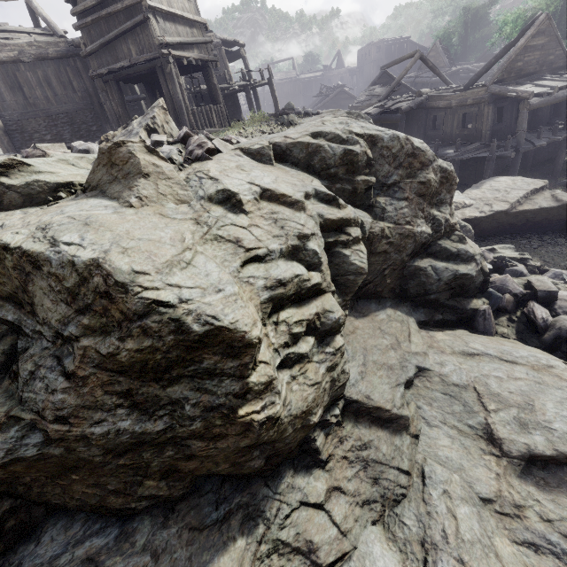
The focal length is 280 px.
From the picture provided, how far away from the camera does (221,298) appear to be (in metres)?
2.93

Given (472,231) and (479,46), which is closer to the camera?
(472,231)

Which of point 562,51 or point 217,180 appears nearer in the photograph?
point 217,180

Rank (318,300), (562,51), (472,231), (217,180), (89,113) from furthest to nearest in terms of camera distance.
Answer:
(562,51)
(89,113)
(472,231)
(318,300)
(217,180)

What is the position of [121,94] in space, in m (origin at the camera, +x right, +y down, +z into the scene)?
(-7.16, -8.37, 12.55)

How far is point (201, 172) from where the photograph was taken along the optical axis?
4.30 m

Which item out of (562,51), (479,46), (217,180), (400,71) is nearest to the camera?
(217,180)

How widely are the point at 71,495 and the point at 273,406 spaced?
272 centimetres

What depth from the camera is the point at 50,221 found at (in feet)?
9.68

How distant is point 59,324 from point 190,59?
41.6ft

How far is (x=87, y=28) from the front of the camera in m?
10.8

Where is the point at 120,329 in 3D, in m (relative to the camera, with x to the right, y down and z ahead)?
(-1.49, 0.42, 2.61)

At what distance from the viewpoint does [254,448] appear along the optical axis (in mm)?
3463

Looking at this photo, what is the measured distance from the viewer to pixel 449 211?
28.6 ft

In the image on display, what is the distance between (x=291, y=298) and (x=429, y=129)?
2330cm

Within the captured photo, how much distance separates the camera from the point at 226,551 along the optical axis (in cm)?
370

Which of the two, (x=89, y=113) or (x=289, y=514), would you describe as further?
(x=89, y=113)

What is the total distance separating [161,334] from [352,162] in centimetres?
589

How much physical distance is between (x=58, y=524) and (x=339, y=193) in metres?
7.32

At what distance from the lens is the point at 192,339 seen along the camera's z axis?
8.87 ft

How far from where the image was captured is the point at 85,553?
337 centimetres

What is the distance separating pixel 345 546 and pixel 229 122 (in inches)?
628

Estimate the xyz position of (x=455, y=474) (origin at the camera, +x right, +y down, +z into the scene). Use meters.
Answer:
(2.99, 3.31, 4.91)
